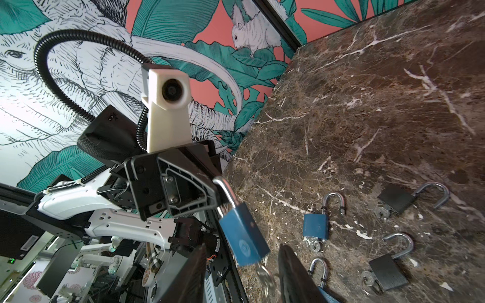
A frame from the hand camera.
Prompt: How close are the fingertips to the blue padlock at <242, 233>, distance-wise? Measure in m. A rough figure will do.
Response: Approximately 0.02 metres.

